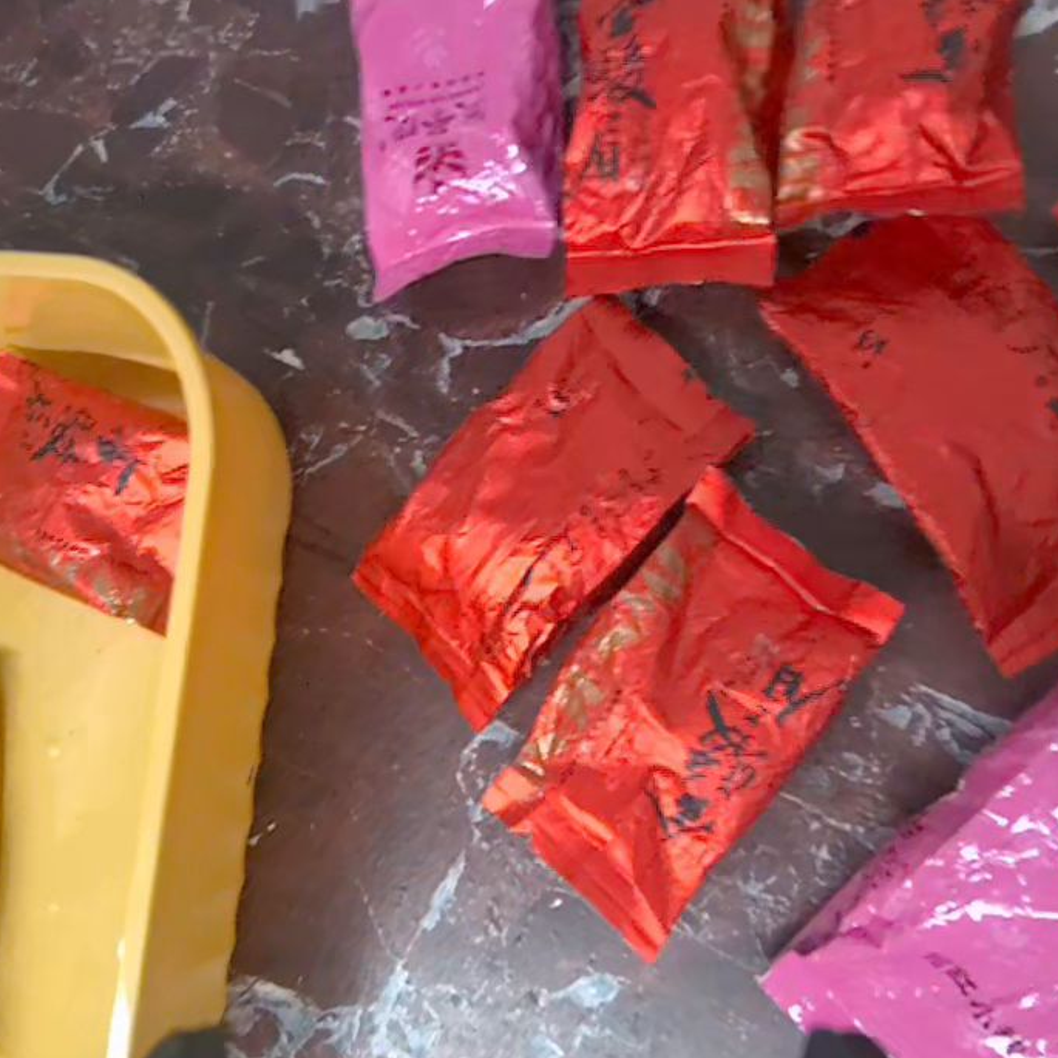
### Estimate the red tea bag @ (x=712, y=669)'s real width, not how big it looks in the image. (Unit: centimeters) Format: JSON
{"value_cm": 5.3}

### Let me know the length of the red tea bag @ (x=712, y=669). (Unit: centimeters) Format: JSON
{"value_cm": 9.3}

